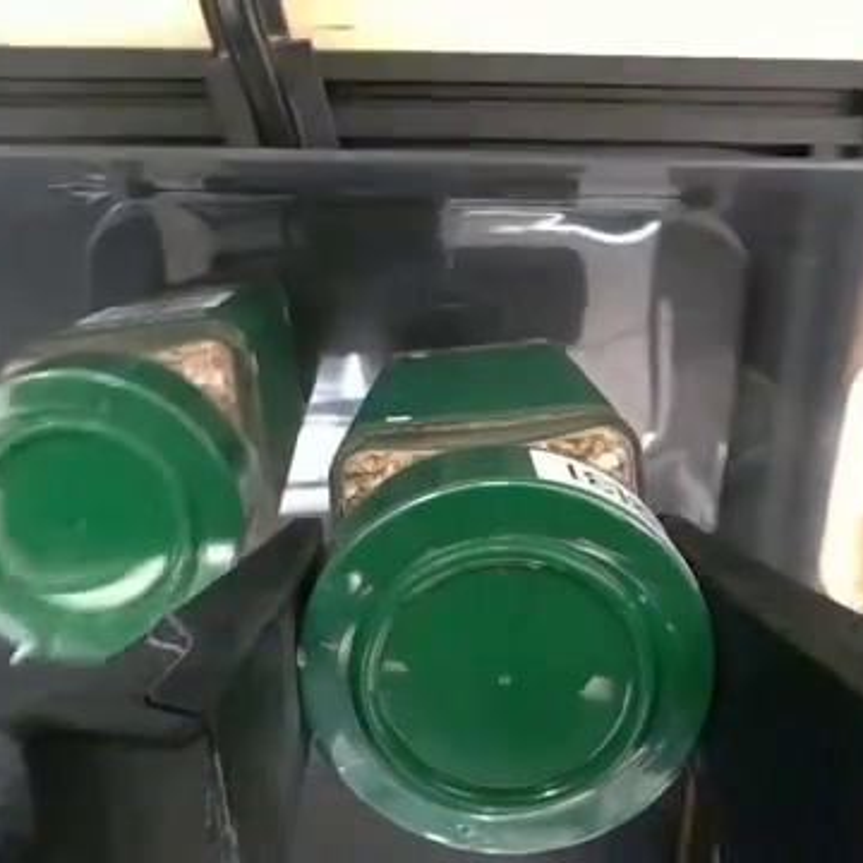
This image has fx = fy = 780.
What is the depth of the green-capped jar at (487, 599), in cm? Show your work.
True size: about 4.3 cm
Opposite edges: (310, 599), (701, 599)
Apparent size = 701 - 310 = 391 px
Distance from the camera = focal length * true size / apparent size = 780 * 4.3 / 391 = 8.6 cm
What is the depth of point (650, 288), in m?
0.215
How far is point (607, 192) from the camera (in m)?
0.203
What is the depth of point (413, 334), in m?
0.214
